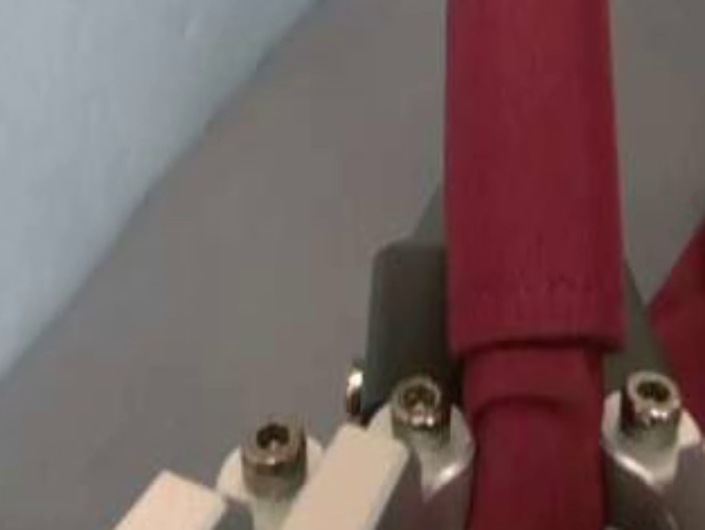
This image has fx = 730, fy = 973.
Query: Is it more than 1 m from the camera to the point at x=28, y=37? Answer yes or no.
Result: No
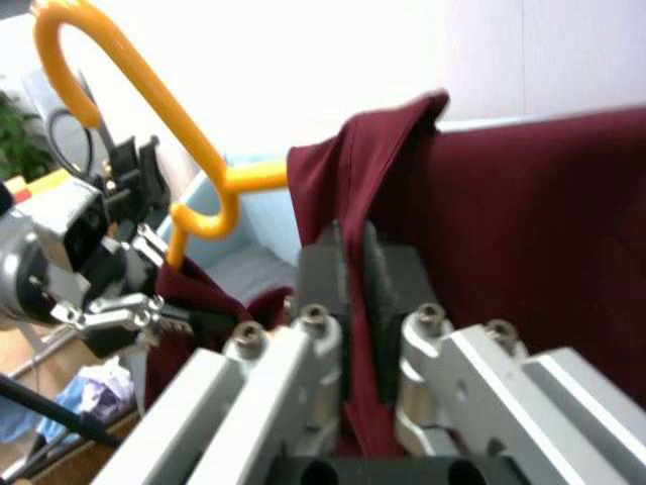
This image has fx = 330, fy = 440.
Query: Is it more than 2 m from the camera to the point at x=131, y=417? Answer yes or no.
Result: No
